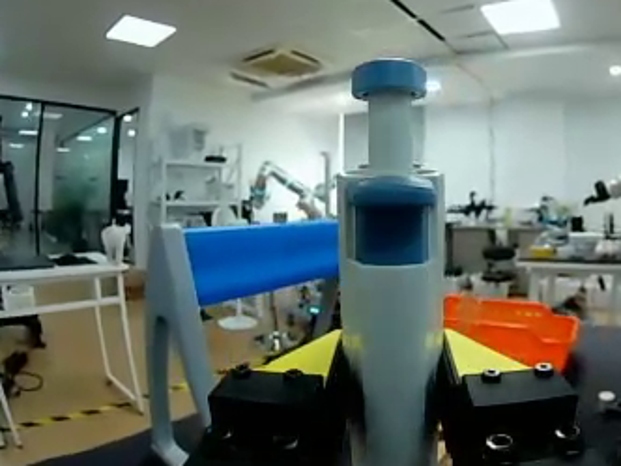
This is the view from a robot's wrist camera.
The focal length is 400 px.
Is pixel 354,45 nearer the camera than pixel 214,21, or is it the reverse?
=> pixel 214,21
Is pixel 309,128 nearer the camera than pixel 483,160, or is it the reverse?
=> pixel 483,160
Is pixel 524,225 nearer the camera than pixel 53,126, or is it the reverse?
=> pixel 524,225
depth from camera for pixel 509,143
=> 15.4 feet
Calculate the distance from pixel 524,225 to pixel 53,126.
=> 20.5 feet
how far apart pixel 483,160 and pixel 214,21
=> 12.6 feet
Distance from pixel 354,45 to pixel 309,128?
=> 9.4 feet
